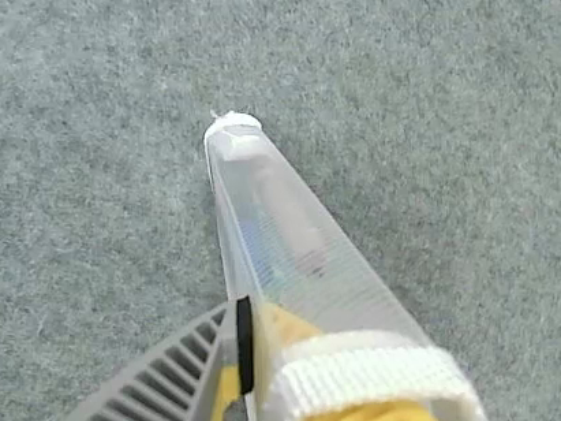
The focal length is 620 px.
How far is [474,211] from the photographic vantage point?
1.265 ft

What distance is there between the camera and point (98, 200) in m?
0.29

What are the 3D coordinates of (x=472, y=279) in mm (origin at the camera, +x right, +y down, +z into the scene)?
(119, 43, 383)

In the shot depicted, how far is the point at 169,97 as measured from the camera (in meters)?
0.30

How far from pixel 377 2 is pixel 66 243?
0.22 metres

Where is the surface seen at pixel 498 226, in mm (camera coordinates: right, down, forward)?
(139, 10, 394)

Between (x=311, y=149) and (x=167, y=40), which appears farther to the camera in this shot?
(x=311, y=149)

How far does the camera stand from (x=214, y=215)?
12.28 inches

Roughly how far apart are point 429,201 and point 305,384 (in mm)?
287

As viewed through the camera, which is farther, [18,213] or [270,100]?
[270,100]

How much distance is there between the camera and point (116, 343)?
0.947 ft

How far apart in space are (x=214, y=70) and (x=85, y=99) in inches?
2.61

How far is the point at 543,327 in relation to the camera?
0.41 m

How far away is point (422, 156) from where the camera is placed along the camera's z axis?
0.37 meters

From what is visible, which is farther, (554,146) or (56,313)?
(554,146)

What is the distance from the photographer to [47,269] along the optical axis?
0.909 feet

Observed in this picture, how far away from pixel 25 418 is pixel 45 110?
13.6 centimetres

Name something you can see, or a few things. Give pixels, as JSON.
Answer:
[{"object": "pouch", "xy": [291, 228]}]
